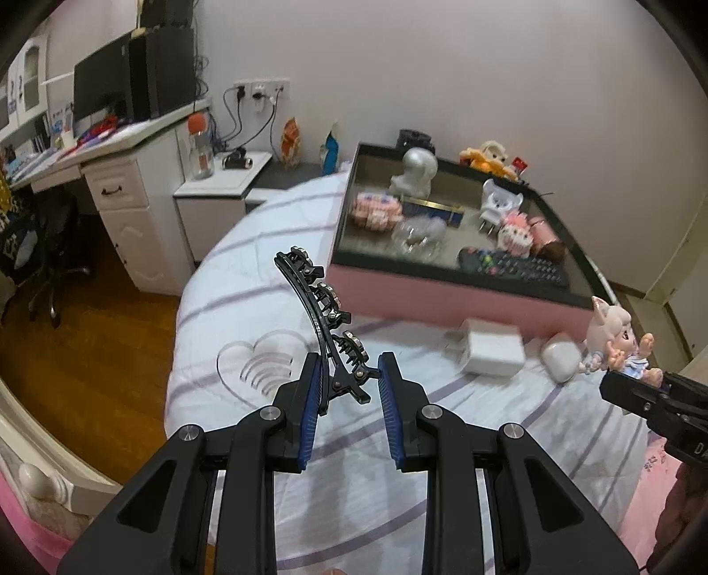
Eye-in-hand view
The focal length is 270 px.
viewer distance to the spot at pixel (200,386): 6.0in
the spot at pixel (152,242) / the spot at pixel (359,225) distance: 36.5in
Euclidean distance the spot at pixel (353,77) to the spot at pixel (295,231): 38.6in
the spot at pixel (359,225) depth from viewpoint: 11.0in
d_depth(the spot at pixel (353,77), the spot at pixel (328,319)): 28.0in
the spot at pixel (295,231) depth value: 10.6in
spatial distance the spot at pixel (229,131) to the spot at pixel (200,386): 48.9in
